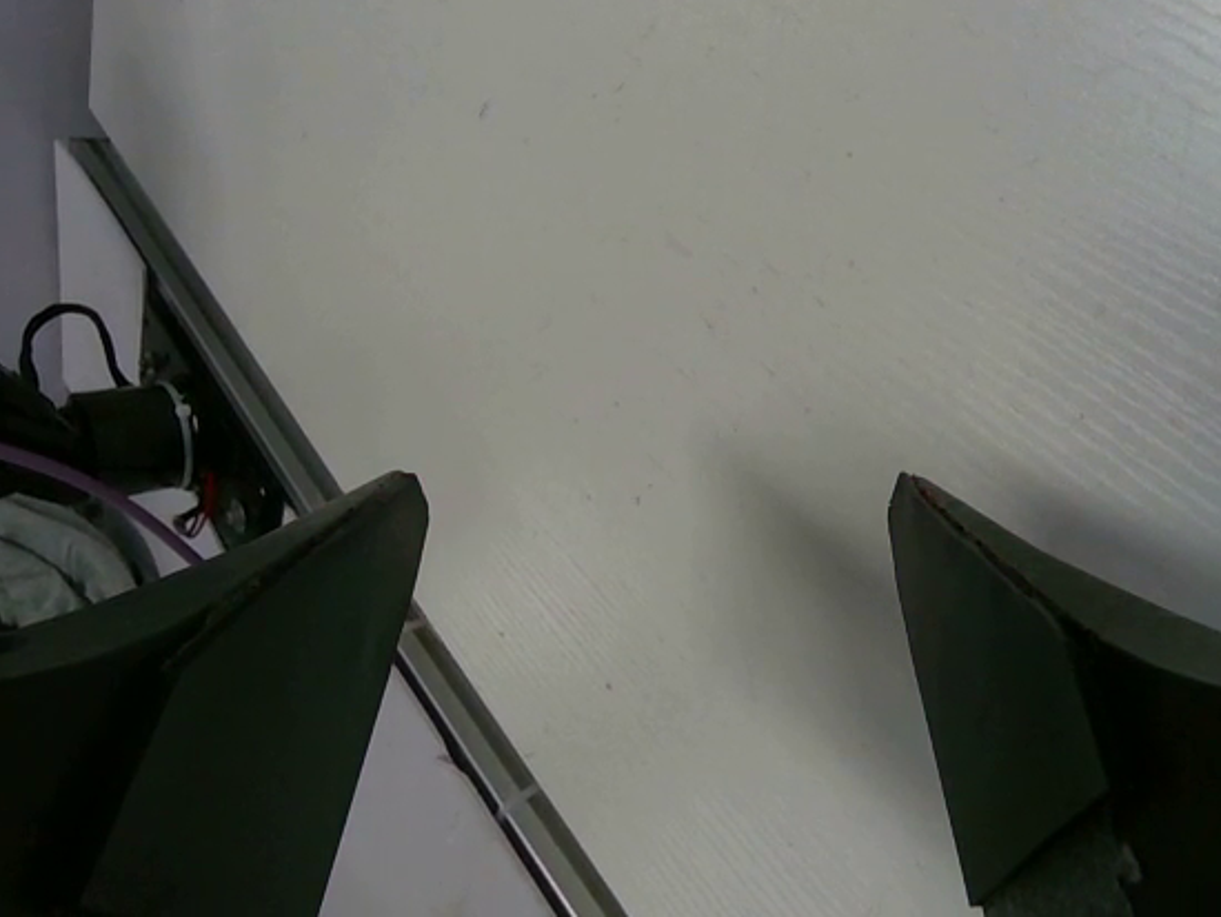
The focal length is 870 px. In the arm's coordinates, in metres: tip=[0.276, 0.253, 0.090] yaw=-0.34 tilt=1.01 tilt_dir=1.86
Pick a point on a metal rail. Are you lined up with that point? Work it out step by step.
Metal rail: at (438, 682)
Going straight down, the gripper lands at: (891, 439)
Gap right in the picture ~ -0.212 m
Gap up in the picture ~ -0.132 m
Picture right, in the arm's axes = (cos(yaw), sin(yaw)) = (cos(-0.34), sin(-0.34)) = (0.943, -0.333)
Picture up, in the arm's axes = (-sin(yaw), cos(yaw)) = (0.333, 0.943)
Move = gap right * picture right + gap up * picture up = -0.212 * (0.943, -0.333) + (-0.132) * (0.333, 0.943) = (-0.244, -0.054) m
Target = tip + move = (0.276, 0.253) + (-0.244, -0.054) = (0.032, 0.199) m
Length of the move = sqrt((-0.244)**2 + (-0.054)**2) = 0.250 m
Lined up (within 0.02 m)? 0.250 >= 0.02, so no
